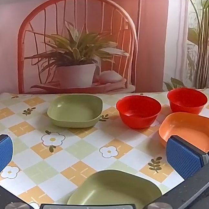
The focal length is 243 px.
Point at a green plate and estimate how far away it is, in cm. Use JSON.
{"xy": [75, 109], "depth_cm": 71.2}
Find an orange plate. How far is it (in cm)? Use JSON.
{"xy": [190, 130], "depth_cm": 58.4}
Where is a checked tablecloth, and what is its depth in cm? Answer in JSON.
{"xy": [61, 152], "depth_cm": 54.4}
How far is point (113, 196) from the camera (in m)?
0.42
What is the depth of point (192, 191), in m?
0.07
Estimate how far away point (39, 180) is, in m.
0.47
